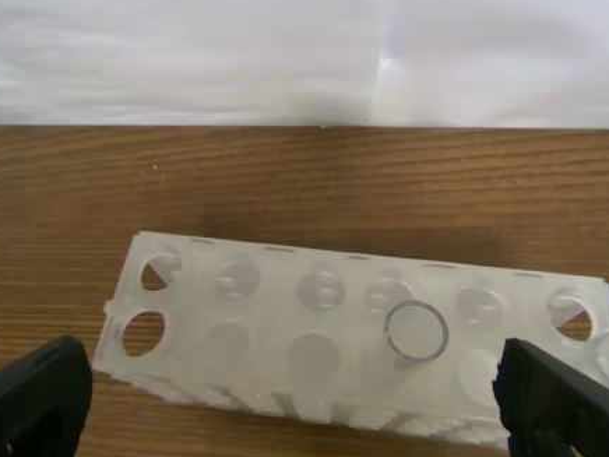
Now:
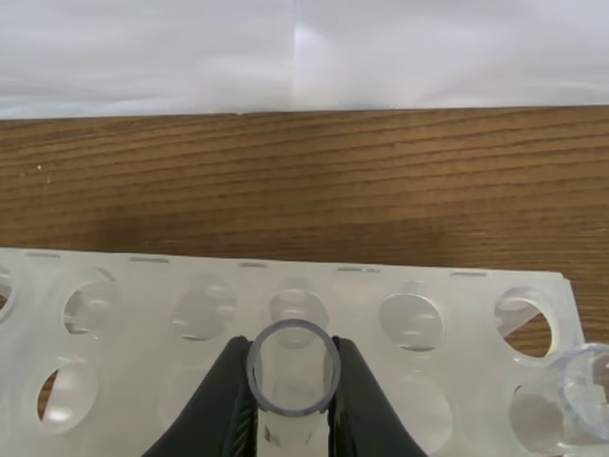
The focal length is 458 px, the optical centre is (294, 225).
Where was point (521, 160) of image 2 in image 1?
[576, 177]
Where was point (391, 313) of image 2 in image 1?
[466, 300]
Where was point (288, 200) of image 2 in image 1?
[365, 204]
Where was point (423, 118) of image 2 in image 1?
[487, 136]
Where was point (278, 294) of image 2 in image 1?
[380, 280]
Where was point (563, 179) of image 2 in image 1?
out of view
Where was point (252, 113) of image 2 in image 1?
[334, 127]
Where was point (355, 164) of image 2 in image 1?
[424, 175]
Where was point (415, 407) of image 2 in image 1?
[483, 369]
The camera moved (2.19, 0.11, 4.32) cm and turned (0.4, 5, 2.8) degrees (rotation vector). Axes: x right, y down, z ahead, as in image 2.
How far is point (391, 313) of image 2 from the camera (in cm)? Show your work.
Match in image 1: (466, 300)
Lens distortion: small
With the camera's turn undone = (466, 300) rotated by (-0.4, -5, -2.8) degrees = (425, 294)
Shift in x = 425 - 391 = 34 px
Pixels from centre = 425 - 294 = 131 px
Depth = (focal length * move right - pixels from centre * move ahead) / shift = (458 * 2.19 - 131 * 4.32) / 34 = (1003.02 - 565.92) / 34 = 437.1 / 34 = 12.9 cm
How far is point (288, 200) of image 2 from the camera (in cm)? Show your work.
Match in image 1: (365, 204)
Lens distortion: small
With the camera's turn undone = (365, 204) rotated by (-0.4, -5, -2.8) degrees = (323, 205)
Shift in x = 323 - 288 = 35 px
Pixels from centre = 323 - 294 = 29 px
Depth = (focal length * move right - pixels from centre * move ahead) / shift = (458 * 2.19 - 29 * 4.32) / 35 = (1003.02 - 125.28) / 35 = 877.74 / 35 = 25.1 cm
